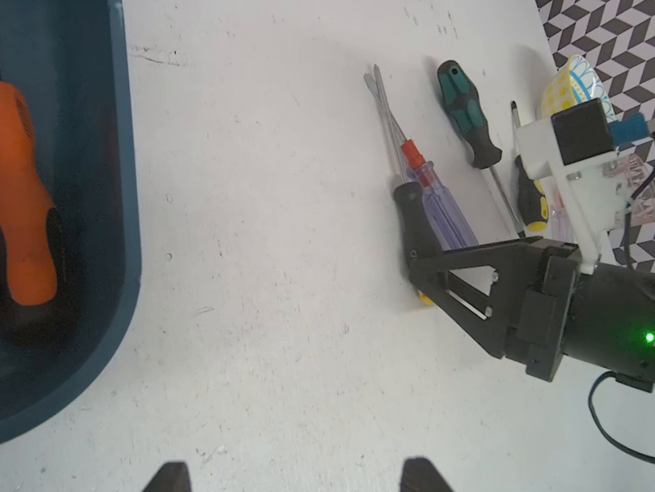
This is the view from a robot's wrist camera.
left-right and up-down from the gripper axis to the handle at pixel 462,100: 0.18 m to the right, 0.00 m up.
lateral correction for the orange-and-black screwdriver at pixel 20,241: Left.
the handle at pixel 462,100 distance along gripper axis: 0.35 m.
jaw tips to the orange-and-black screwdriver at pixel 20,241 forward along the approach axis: 0.08 m.
